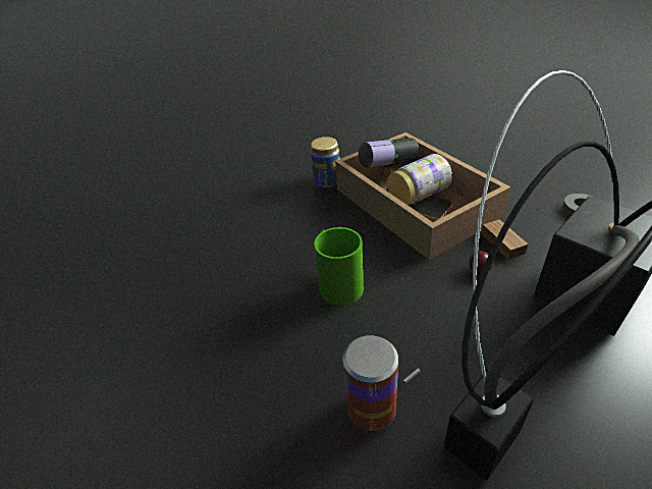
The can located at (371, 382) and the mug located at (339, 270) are 22.7 cm apart.
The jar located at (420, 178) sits 88.8 cm from the camera.
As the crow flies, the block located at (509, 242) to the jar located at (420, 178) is 21.0 cm.
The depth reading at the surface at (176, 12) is 246.2 cm.
